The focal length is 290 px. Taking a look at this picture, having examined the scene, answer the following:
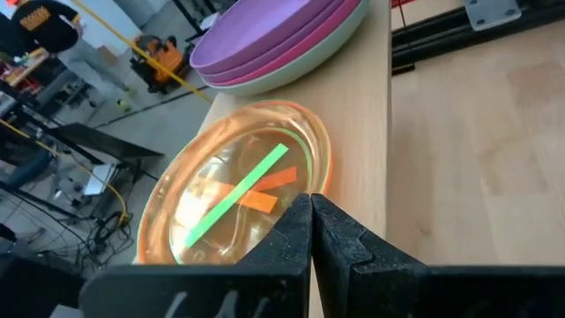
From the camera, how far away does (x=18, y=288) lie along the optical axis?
1661 mm

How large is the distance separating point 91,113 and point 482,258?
5.543m

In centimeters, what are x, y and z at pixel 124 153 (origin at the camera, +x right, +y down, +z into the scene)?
(-137.4, -7.5, 243.4)

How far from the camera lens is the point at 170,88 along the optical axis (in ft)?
11.411

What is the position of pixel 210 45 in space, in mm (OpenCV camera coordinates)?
(-73, -115, 282)

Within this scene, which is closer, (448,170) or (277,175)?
(277,175)

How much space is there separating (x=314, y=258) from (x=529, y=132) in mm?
291

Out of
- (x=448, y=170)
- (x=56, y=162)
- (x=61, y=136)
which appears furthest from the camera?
(x=56, y=162)

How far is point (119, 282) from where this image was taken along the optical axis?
0.113ft

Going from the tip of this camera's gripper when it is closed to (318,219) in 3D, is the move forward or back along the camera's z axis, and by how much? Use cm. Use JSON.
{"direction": "back", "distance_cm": 2.4}

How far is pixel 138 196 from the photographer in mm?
2393

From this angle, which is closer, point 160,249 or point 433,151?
point 160,249

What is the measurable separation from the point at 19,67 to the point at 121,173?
2695 millimetres

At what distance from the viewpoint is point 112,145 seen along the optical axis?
236.1 centimetres

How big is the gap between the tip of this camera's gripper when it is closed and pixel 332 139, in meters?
0.082

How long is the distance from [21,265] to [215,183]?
2217 mm

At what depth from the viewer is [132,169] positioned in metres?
2.608

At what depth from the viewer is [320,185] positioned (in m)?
0.152

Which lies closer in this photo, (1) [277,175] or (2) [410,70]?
(1) [277,175]

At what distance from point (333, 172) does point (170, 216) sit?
0.115 metres

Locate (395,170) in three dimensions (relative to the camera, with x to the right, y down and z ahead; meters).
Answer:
(0.124, 0.009, 0.318)

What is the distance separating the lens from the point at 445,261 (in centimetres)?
24.0

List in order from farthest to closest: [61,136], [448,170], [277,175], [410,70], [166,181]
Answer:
[61,136]
[410,70]
[448,170]
[166,181]
[277,175]

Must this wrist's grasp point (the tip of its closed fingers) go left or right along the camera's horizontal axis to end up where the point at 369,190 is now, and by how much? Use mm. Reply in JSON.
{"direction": "right", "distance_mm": 33}

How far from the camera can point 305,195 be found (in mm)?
105

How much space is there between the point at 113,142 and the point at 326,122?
2585 millimetres

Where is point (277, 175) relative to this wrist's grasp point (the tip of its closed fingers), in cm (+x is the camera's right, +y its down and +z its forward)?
(-1.4, -1.1, 6.7)
